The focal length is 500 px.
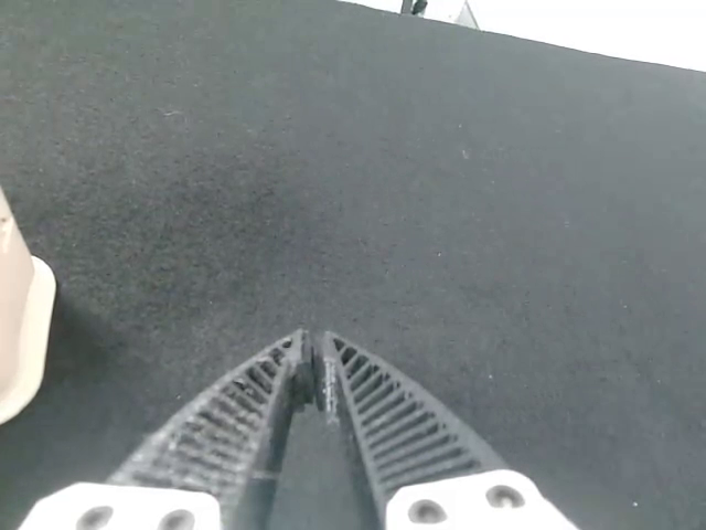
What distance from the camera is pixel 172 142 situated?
0.927ft

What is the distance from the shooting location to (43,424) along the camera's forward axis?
0.621 ft

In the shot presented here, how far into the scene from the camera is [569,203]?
32.0 centimetres

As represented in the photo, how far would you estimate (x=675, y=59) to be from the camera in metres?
0.70

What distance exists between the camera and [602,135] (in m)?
0.38

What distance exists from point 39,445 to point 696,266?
1.173 ft

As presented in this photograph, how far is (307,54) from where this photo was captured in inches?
14.01

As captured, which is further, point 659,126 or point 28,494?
point 659,126

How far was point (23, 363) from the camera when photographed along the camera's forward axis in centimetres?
18.8

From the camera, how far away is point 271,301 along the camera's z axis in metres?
0.24

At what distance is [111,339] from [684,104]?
47.3 cm

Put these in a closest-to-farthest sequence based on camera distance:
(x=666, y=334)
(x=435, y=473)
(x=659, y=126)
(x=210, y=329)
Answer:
(x=435, y=473), (x=210, y=329), (x=666, y=334), (x=659, y=126)

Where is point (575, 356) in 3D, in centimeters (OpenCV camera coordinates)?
(11.5, 4.9, 25.4)

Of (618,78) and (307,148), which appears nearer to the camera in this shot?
(307,148)

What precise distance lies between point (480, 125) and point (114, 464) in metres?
0.29

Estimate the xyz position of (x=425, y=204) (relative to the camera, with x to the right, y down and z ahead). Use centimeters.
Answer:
(4.6, -3.2, 29.4)

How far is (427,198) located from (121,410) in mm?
194

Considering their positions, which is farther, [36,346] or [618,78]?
[618,78]

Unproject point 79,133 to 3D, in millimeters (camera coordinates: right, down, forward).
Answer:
(-145, -68, 274)

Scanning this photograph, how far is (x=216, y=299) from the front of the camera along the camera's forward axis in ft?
0.76

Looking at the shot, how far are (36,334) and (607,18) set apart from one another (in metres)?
1.00

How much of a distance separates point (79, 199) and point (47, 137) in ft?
0.16

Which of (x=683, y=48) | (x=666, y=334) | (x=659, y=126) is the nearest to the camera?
(x=666, y=334)
